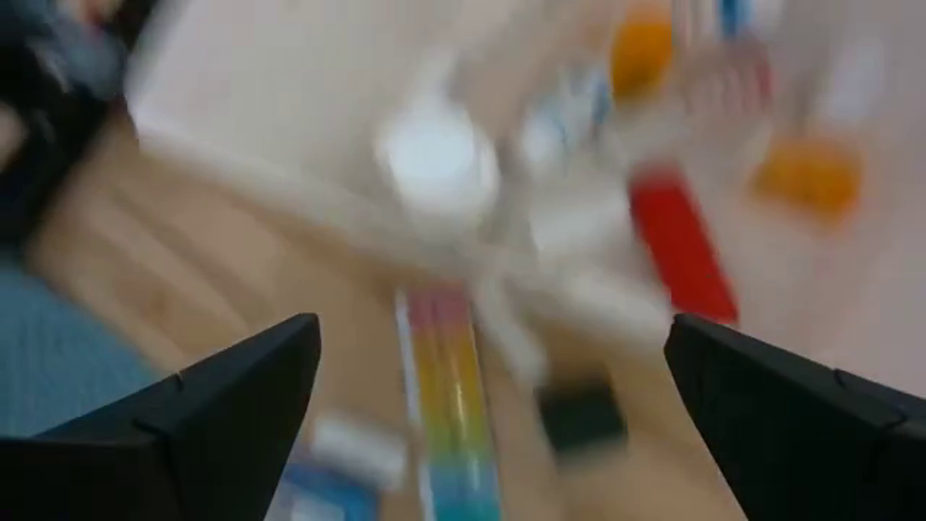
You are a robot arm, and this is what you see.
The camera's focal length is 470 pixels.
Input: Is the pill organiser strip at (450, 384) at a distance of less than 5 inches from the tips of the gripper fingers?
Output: No
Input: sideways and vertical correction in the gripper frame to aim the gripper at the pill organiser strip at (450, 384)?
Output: 0.7 inches left / 6.0 inches down
